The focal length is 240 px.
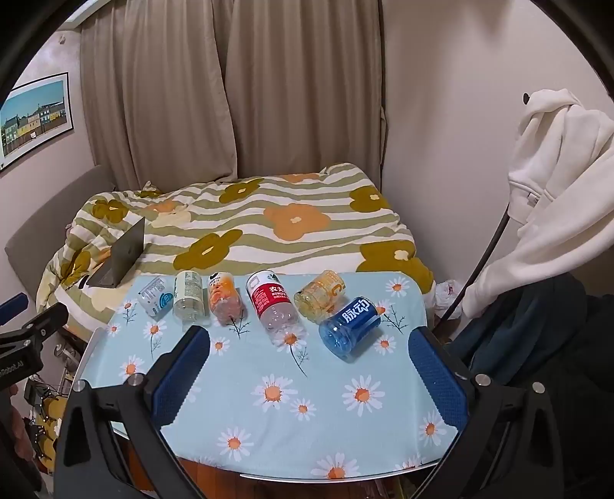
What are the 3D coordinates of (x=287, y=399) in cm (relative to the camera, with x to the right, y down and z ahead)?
(-3.0, 20.7, 30.9)

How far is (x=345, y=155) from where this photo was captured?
1571mm

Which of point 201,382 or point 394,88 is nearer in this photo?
point 201,382

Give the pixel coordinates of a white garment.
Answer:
(556,184)

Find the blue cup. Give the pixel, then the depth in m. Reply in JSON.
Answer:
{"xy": [350, 323], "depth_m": 0.342}

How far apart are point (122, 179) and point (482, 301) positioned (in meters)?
2.170

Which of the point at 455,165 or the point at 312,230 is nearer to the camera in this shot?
the point at 455,165

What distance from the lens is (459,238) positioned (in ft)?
2.481

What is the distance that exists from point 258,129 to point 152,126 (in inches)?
32.17

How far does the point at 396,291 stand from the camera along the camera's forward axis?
1.526 ft

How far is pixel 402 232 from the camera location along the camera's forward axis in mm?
859

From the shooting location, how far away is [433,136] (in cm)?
80.4

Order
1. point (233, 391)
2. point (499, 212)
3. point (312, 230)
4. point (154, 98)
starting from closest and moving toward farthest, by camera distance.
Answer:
point (233, 391) → point (499, 212) → point (312, 230) → point (154, 98)

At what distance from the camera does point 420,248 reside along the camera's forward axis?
3.533 feet

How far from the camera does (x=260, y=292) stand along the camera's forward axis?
40.2 cm

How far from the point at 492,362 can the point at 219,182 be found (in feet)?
5.337

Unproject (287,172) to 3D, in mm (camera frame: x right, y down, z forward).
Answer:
(-140, -630, 1579)

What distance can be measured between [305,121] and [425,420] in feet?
5.258

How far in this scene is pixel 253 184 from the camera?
1.312 metres
